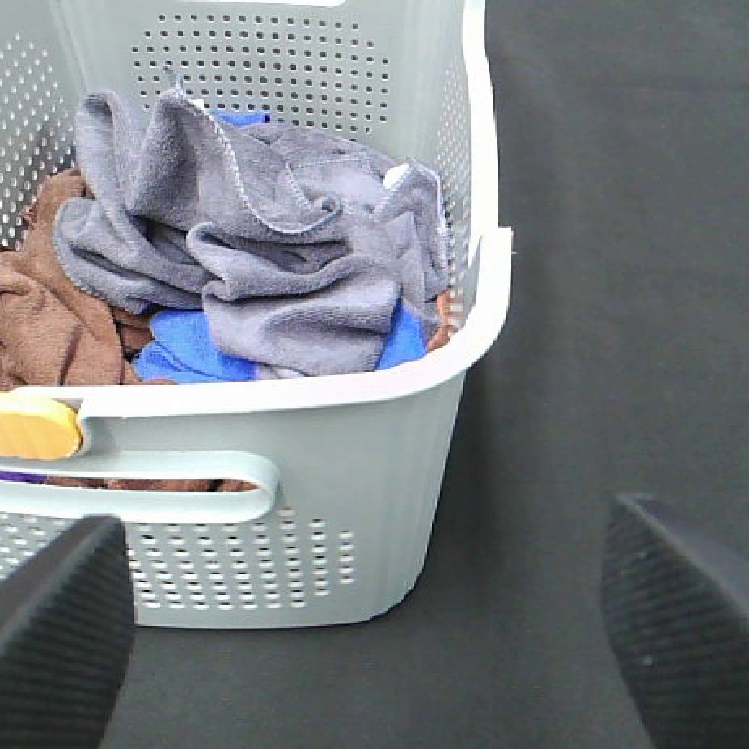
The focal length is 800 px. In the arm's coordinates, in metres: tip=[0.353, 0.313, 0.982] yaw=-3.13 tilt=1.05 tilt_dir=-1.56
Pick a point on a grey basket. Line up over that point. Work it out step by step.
Grey basket: at (332, 469)
Where the gripper would land: below the image
Gap right in the image ≈ -0.006 m
Gap up in the image ≈ 0.081 m
Image right, in the arm's axes = (cos(yaw), sin(yaw)) = (cos(-3.13), sin(-3.13)) = (-1.000, -0.012)
Image up, in the arm's axes = (-sin(yaw), cos(yaw)) = (0.012, -1.000)
Move = gap right × image right + gap up × image up = -0.006 × (-1.000, -0.012) + 0.081 × (0.012, -1.000) = (0.007, -0.081) m
Goal = tip + move = (0.353, 0.313) + (0.007, -0.081) = (0.360, 0.232) m
Length of the move = √(0.007² + (-0.081)²) = 0.081 m
Lined up before moving (within 0.02 m)? 0.081 ≥ 0.02, so no
